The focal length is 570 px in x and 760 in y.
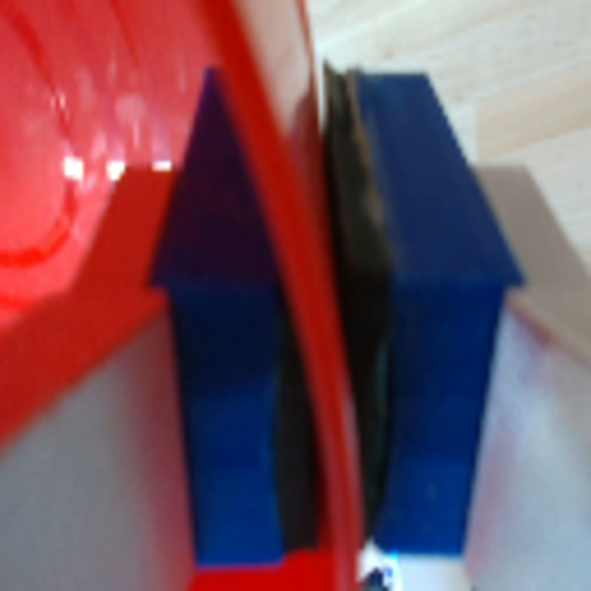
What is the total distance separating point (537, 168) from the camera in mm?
384
